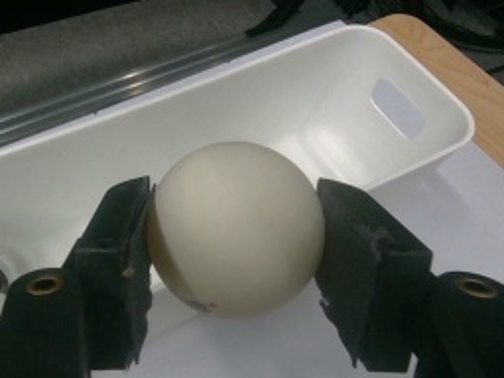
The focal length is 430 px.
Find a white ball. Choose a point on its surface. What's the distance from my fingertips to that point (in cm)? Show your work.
Where the fingertips would meet: pixel (224, 215), depth ≈ 11.2 cm
White ball: pixel (235, 217), depth ≈ 8.5 cm
Ahead = object depth − fingertip depth = 8.5 − 11.2 = -2.7 cm
Right of the fingertips ≈ 0.0 cm
Down from the fingertips ≈ -0.1 cm
Total distance = √(ahead² + right² + down²) = √((-2.7)² + 0.0² + (-0.1)²) = 2.7 cm
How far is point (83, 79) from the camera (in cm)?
130.1
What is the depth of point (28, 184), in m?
0.228
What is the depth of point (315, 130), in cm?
32.1
